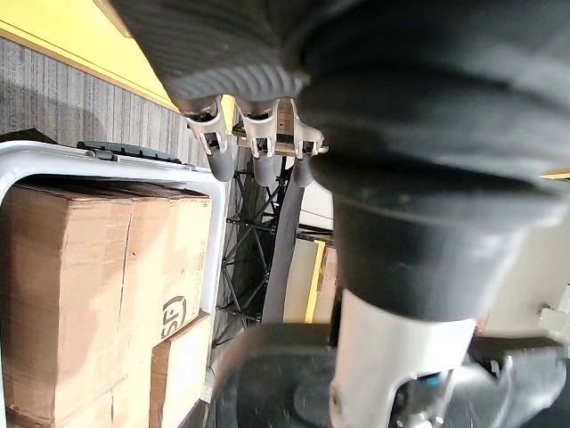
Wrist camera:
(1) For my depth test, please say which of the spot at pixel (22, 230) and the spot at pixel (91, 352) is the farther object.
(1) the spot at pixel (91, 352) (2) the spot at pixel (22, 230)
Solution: (1)
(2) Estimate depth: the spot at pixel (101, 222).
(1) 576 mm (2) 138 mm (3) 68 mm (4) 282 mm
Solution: (4)
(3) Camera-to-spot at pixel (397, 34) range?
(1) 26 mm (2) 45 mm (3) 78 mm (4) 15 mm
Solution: (2)
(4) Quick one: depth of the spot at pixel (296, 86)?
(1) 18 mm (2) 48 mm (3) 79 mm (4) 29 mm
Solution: (3)
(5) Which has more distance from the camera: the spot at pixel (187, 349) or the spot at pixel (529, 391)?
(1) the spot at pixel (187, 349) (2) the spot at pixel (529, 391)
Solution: (1)
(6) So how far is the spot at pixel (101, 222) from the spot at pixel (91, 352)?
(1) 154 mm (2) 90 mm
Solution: (1)
